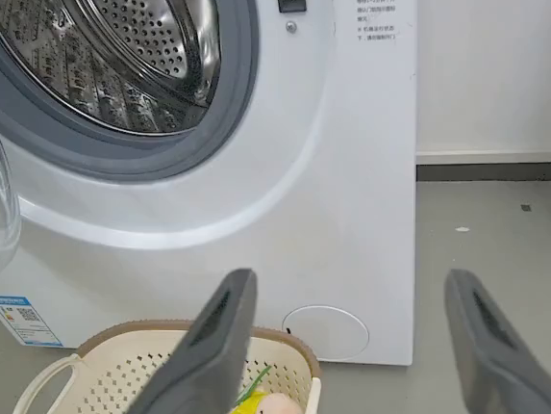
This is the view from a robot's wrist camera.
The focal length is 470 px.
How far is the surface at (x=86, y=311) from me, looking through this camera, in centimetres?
68.0 centimetres
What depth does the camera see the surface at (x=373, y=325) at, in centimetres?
56.7 centimetres
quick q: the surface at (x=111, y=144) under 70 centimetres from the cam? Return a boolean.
true
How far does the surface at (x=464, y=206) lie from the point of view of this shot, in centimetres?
91.9 centimetres
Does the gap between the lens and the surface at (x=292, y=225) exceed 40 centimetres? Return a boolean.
true
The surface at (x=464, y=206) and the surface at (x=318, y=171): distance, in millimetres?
571 millimetres
